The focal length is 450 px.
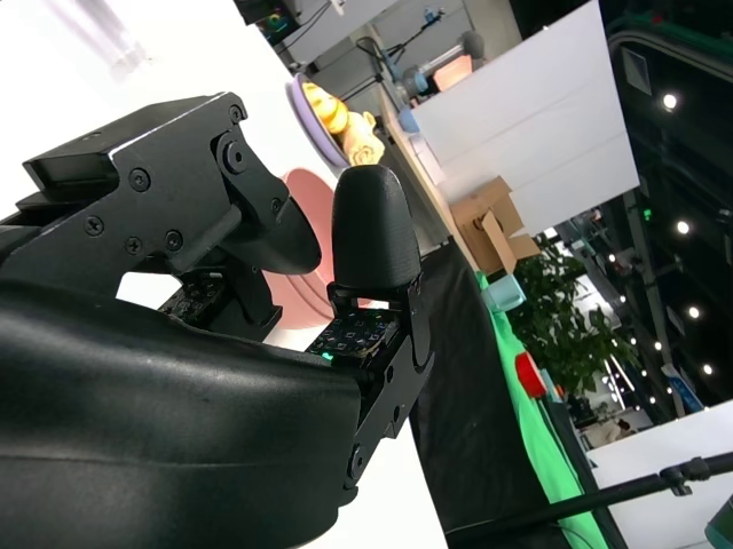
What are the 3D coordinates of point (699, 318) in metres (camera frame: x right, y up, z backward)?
(3.172, -0.394, -4.300)

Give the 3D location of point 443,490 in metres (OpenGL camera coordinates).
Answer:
(0.141, -0.405, -0.855)

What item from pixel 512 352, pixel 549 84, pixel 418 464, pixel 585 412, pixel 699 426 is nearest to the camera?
pixel 418 464

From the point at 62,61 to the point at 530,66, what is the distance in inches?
80.18

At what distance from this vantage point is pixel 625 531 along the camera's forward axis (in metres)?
1.653

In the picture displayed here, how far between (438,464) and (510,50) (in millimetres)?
1749

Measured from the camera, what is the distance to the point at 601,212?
4231 millimetres

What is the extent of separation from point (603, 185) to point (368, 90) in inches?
52.77

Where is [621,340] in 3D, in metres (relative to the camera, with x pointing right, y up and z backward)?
(1.921, -0.479, -3.426)

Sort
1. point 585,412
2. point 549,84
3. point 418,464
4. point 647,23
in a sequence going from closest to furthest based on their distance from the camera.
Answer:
point 418,464, point 549,84, point 647,23, point 585,412

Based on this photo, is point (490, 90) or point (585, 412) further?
point (585, 412)

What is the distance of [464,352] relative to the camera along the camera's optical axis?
3.298 ft

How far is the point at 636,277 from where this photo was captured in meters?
4.414

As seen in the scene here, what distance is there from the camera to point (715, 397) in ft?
14.194

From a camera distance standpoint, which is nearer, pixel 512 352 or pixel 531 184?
pixel 512 352

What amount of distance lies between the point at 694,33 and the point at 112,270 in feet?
12.415

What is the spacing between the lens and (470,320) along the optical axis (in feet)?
3.428

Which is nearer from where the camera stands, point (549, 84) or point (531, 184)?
point (549, 84)

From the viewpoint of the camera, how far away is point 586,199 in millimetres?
2377

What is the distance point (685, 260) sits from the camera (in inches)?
164.69

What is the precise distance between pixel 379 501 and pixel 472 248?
1821 millimetres

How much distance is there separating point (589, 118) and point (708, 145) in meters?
1.910

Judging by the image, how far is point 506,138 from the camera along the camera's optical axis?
84.10 inches
